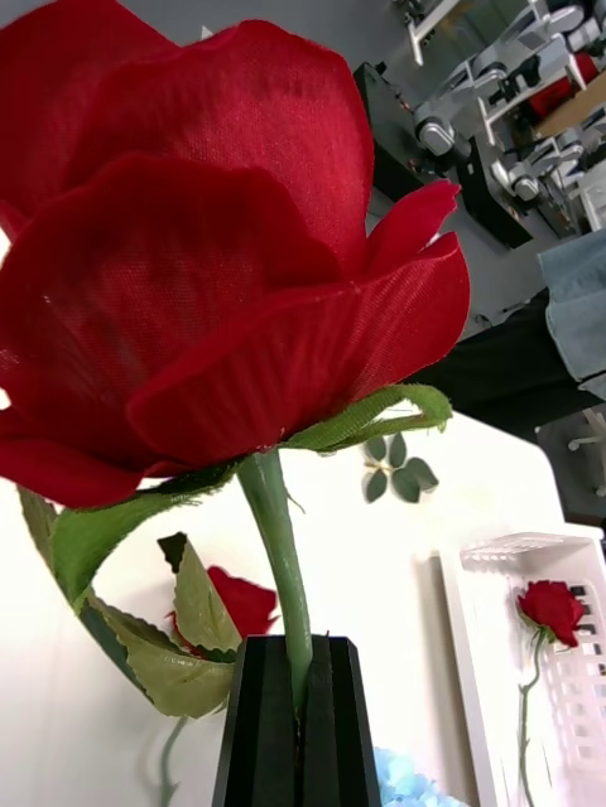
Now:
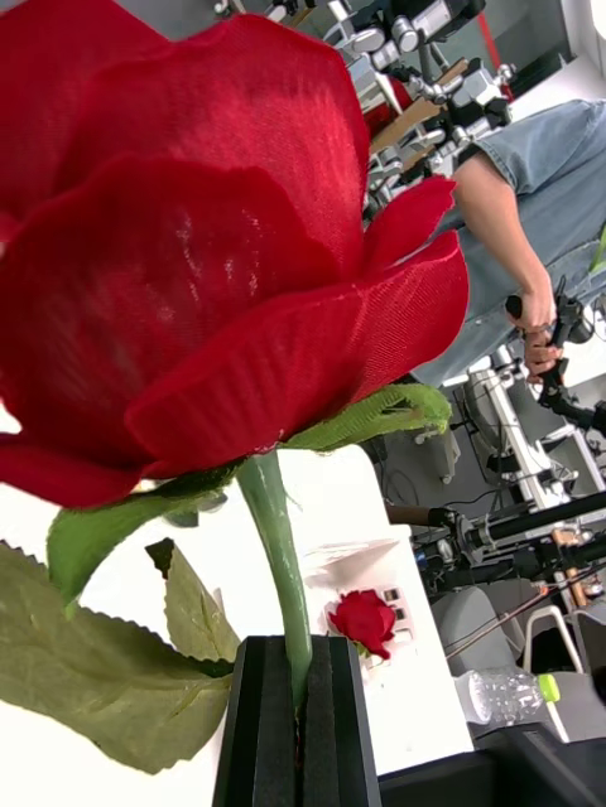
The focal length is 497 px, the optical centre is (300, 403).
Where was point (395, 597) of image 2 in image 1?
[583, 593]
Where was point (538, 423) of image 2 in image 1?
out of view
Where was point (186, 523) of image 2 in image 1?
[412, 499]
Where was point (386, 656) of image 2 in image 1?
[574, 644]
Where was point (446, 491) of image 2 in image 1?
[599, 503]
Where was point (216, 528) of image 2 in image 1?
[431, 507]
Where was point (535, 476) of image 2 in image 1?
out of view
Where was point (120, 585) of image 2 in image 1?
[370, 540]
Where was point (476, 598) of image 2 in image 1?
out of view
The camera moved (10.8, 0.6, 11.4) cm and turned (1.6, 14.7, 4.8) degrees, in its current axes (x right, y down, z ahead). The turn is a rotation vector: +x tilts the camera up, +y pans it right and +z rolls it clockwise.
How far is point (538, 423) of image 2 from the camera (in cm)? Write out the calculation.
In image 1: out of view, so can't triangulate
Depth ≈ 261.1 cm
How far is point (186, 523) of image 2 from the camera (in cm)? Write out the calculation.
In image 1: (412, 499)
Lens distortion: small
With the camera's turn undone = (412, 499) rotated by (-1.6, -14.7, -4.8) degrees = (291, 507)
Parallax in x = 291 - 186 = 105 px
Pixels from centre = 291 - 300 = -9 px
Depth = (focal length * move right - pixels from centre * move ahead) / parallax = (497 * 10.8 - (-9) * 11.4) / 105 = (5367.6 - (-102.6)) / 105 = 5470.2 / 105 = 52.1 cm
